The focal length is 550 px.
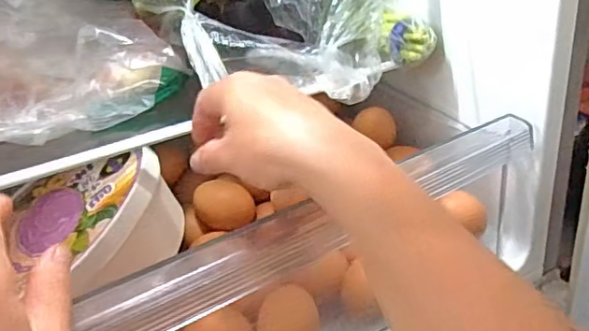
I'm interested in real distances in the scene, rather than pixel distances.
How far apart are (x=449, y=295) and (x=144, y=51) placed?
1.029 feet

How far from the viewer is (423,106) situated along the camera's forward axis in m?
0.52

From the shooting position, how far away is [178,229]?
0.45 m

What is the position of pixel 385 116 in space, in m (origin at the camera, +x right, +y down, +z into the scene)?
(0.088, -0.048, 0.513)

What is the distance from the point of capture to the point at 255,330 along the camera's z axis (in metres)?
0.41

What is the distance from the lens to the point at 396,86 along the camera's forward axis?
0.54 metres

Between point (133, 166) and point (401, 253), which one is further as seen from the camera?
point (133, 166)

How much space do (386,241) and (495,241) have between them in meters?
0.27

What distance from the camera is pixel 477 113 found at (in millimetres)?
466

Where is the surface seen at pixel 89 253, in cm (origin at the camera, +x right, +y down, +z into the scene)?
(-13.0, 5.5, 36.8)

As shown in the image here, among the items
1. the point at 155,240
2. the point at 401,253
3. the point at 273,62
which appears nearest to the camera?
the point at 401,253

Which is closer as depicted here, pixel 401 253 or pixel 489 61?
pixel 401 253

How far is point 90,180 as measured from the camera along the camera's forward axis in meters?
0.45

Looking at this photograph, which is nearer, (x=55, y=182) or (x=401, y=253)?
(x=401, y=253)

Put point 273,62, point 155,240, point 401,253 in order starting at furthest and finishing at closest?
point 273,62
point 155,240
point 401,253

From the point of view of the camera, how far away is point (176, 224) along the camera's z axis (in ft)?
1.47

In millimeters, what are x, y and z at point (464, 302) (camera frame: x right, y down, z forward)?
(75, 60, 242)

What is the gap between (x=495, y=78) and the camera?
0.44 m

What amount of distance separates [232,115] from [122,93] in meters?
0.15

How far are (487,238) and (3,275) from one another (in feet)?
1.26

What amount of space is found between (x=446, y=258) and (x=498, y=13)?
0.833 feet

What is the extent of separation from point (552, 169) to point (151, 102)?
1.080ft

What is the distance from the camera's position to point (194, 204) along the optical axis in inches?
19.31
